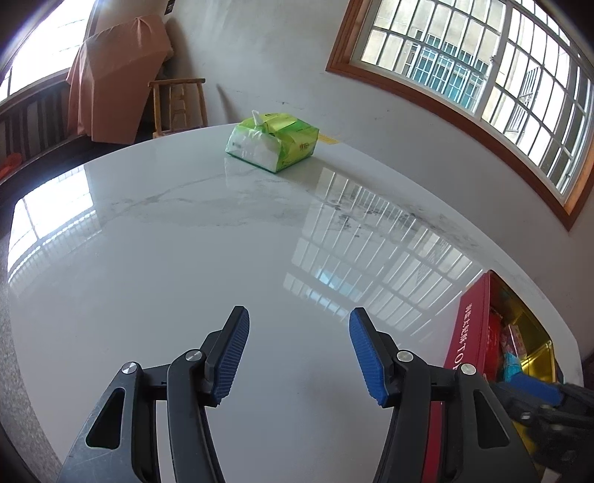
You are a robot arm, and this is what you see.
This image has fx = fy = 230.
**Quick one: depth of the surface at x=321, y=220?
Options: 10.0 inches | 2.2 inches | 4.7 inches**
10.0 inches

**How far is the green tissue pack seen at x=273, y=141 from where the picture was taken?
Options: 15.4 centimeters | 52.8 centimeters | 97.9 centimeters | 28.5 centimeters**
28.5 centimeters

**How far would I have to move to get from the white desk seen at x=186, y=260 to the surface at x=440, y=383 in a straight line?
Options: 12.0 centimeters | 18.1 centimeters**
18.1 centimeters

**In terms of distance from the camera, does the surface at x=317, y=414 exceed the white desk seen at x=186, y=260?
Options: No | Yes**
No

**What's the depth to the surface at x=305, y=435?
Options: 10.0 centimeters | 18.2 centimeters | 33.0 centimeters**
10.0 centimeters

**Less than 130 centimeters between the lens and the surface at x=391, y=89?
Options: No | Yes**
Yes

